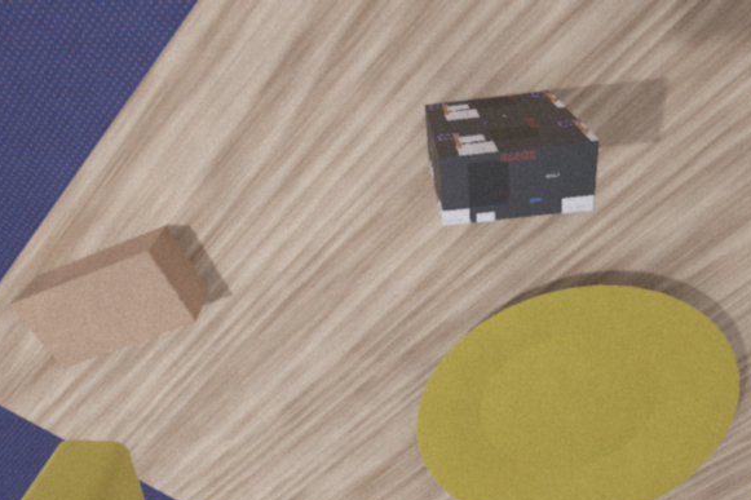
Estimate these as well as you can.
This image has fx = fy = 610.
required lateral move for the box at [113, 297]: Left
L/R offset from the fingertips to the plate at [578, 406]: Right 132 millimeters
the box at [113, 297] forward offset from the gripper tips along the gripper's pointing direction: 240 millimeters
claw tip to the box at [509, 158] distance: 196 millimeters
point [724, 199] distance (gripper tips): 351 millimeters
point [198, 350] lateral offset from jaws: Left 139 millimeters
